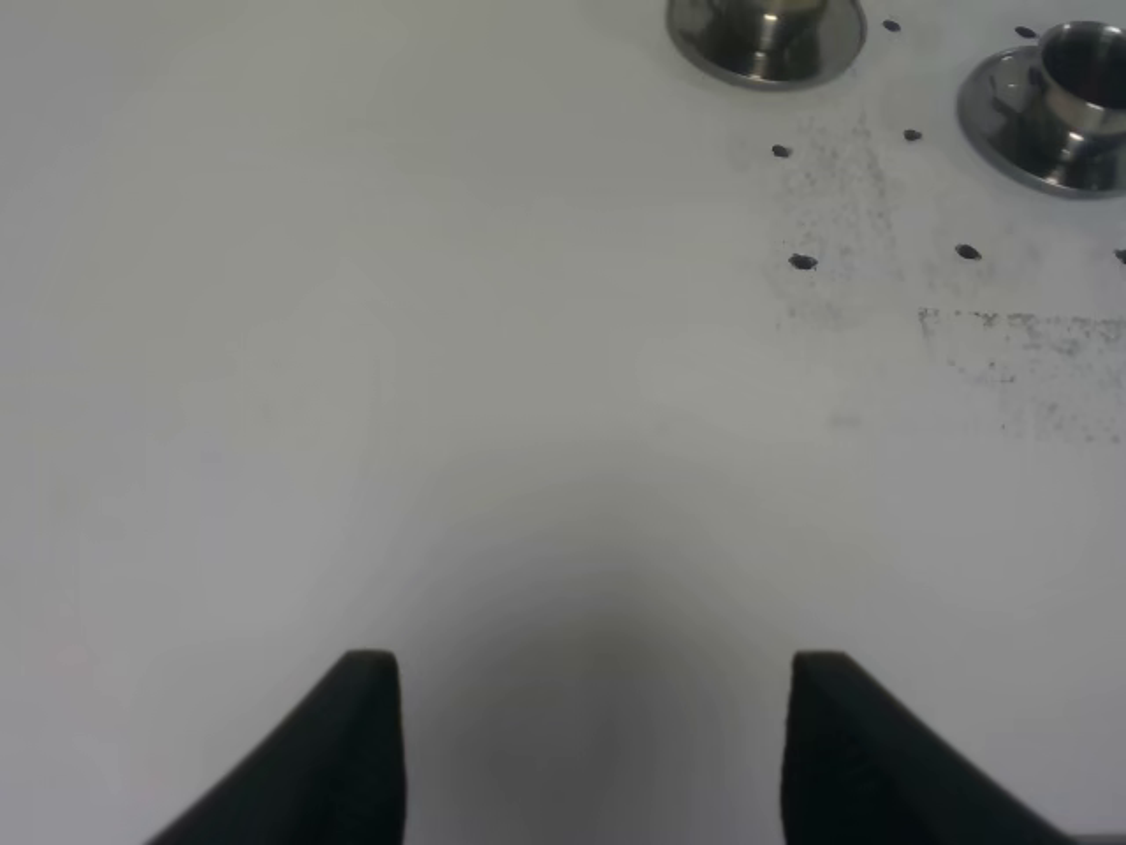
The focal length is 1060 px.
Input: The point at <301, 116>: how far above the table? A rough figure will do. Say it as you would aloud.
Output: Zero centimetres.
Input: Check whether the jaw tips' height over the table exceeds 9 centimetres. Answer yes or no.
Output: Yes.
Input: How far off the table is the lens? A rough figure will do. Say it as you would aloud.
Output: Thirty centimetres.
